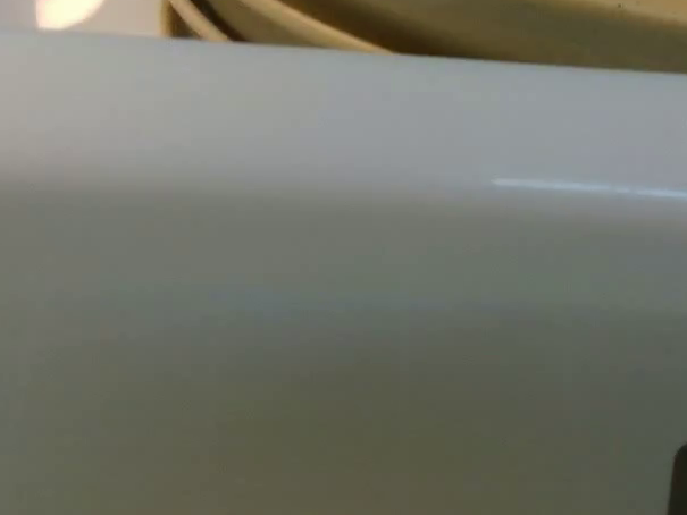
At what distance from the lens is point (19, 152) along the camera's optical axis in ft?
0.425

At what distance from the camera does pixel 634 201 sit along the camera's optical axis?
13.8 centimetres

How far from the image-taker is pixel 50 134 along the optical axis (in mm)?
131

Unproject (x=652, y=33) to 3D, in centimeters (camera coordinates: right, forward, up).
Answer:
(5.6, 18.6, 4.1)

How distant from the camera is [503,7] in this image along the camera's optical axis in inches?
7.43

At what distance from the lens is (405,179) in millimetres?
133

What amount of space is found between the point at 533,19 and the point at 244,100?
0.244 feet

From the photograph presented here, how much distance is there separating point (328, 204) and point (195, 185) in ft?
0.057

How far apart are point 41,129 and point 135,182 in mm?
13

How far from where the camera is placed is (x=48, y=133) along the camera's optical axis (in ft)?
0.429

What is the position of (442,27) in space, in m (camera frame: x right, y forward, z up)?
(0.019, 0.196, 0.044)

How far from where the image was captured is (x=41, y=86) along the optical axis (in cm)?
13.6

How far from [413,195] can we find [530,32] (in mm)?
71

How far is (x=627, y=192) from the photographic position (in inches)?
5.40

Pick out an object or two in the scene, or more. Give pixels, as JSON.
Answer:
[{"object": "box wall", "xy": [214, 292]}]
